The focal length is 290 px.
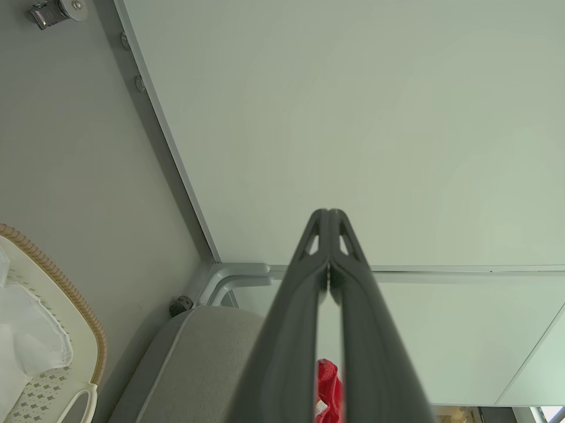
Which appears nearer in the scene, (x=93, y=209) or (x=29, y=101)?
(x=29, y=101)

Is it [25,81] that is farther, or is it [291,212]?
[291,212]

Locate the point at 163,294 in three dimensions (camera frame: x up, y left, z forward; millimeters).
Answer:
(-223, 318, 826)

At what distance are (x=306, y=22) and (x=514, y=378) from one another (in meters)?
1.47

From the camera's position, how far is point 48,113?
52.2cm

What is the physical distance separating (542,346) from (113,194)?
1406mm

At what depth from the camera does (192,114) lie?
26.73 inches

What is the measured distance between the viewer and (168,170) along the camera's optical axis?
83.9 centimetres

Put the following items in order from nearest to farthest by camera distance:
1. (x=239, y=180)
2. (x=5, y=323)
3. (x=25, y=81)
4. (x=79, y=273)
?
(x=5, y=323) → (x=25, y=81) → (x=79, y=273) → (x=239, y=180)

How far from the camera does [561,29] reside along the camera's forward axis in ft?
1.37

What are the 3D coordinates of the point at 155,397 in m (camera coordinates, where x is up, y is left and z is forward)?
(-0.377, 0.255, 0.613)

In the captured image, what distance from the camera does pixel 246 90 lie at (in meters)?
0.62

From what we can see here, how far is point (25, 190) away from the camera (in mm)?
491

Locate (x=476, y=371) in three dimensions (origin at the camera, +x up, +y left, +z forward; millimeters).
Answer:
(-650, -776, 1062)

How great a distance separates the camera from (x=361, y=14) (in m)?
0.49

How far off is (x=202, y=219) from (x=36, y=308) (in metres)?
0.48

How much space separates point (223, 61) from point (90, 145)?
0.31 m

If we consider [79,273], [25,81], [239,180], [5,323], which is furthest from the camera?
[239,180]

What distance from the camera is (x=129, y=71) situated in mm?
696

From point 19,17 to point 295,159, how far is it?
1.761 feet

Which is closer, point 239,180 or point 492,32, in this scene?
point 492,32

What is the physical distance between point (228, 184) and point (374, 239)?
0.43 meters

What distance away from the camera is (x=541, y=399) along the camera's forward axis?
1.07m
